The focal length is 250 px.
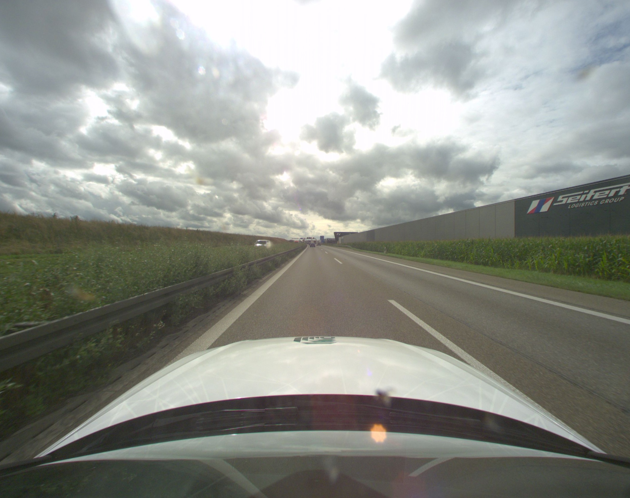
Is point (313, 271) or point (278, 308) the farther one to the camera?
point (313, 271)

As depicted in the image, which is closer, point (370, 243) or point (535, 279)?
point (535, 279)

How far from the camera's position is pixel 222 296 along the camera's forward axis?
286 inches

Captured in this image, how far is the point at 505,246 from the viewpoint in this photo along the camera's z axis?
17778 millimetres

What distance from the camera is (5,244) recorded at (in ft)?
64.6

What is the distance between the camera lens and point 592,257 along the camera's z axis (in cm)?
1233

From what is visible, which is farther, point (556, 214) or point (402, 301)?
point (556, 214)

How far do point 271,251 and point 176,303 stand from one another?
1075 cm

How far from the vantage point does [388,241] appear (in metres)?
48.2

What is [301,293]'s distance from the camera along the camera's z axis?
7.80 meters

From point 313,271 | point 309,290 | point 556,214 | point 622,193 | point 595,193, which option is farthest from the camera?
point 556,214

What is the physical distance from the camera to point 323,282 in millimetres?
9756

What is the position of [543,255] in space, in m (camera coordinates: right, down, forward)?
(12.49, 0.33, 14.08)

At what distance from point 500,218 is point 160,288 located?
9576 centimetres

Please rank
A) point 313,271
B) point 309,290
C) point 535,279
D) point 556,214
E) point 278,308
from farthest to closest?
point 556,214 > point 313,271 > point 535,279 > point 309,290 > point 278,308

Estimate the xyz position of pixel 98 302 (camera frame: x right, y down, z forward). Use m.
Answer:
(-2.65, 0.64, 3.08)

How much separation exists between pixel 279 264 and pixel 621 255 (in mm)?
16467

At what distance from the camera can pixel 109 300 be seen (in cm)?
328

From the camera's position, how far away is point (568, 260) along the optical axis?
505 inches

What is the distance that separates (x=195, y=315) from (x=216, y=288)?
48.1 inches

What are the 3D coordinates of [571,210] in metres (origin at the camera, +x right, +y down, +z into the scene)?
(57.90, -8.60, 57.78)

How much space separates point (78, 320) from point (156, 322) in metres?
1.72

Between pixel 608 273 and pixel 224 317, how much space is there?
15.7 m
